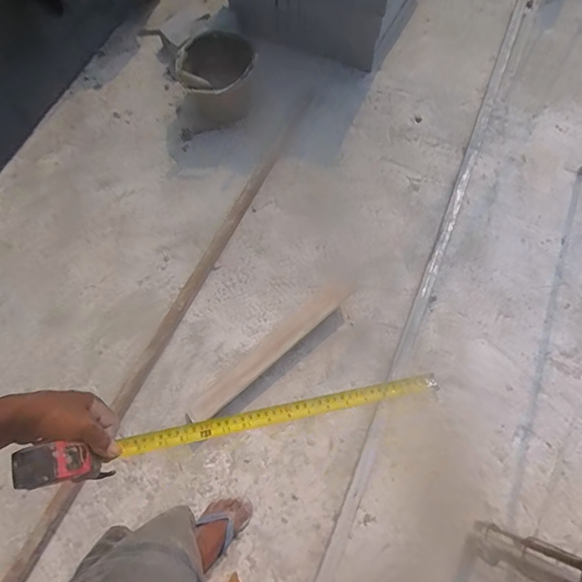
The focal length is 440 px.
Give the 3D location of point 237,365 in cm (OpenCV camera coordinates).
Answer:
(-14.9, 20.7, 122.6)

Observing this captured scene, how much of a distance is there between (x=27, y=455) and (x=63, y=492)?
0.796 metres

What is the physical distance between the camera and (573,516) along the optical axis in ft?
3.608

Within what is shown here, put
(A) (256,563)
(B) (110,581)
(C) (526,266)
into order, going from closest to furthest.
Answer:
(B) (110,581)
(A) (256,563)
(C) (526,266)

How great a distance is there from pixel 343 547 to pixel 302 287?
0.708 metres

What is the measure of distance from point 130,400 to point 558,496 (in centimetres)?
115.1

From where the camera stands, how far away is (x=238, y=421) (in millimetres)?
546

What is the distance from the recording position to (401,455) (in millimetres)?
1171

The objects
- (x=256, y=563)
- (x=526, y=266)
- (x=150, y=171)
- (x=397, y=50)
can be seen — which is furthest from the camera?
(x=397, y=50)

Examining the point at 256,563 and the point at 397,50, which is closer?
the point at 256,563

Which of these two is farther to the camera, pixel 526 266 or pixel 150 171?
pixel 150 171

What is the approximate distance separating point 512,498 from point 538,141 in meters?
1.193

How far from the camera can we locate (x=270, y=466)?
1.165 m

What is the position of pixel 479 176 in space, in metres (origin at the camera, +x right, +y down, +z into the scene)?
(0.634, -0.385, 1.489)

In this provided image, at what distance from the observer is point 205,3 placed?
1.818 metres

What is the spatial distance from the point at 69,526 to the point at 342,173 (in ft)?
4.263

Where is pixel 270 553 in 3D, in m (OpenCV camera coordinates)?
(-0.051, 0.652, 1.099)

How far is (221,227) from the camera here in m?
1.414

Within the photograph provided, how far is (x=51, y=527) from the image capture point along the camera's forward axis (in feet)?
3.577

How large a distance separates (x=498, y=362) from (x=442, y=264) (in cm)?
32.8

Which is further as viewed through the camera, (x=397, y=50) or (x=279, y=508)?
(x=397, y=50)

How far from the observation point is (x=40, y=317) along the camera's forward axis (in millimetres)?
1337

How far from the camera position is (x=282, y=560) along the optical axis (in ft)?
3.579
